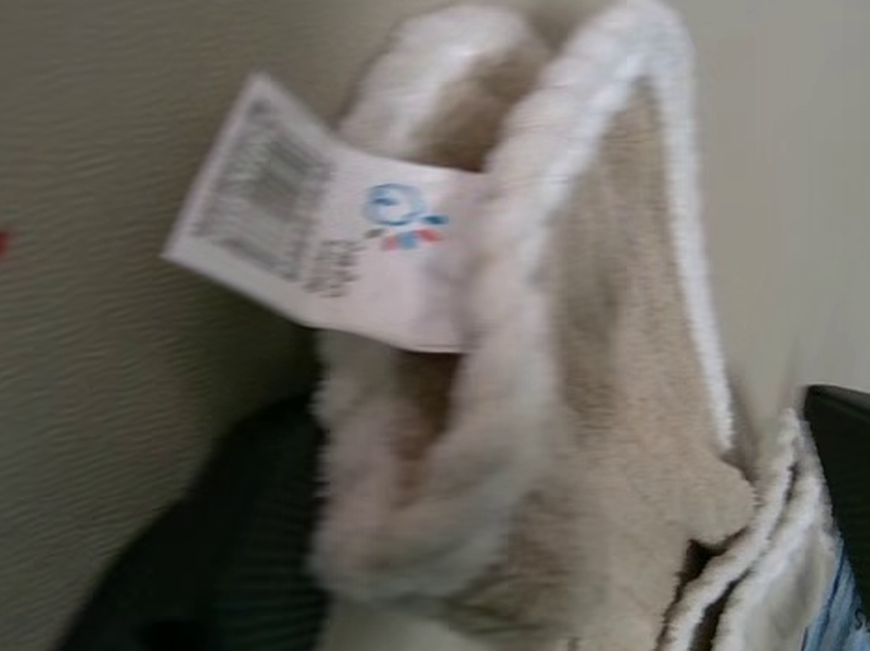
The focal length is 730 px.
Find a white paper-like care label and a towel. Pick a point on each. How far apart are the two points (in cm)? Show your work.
White paper-like care label: pixel (336, 236), depth ≈ 8.2 cm
Towel: pixel (473, 523), depth ≈ 7.0 cm
Gap across the image ≈ 3.4 cm
Depth gap = 8.2 - 7.0 = 1.2 cm
Total distance = √(gap across the image² + depth gap²) = √(3.4² + 1.2²) = 3.6 cm
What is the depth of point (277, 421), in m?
0.077
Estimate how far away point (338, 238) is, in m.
0.082
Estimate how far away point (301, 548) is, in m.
0.073
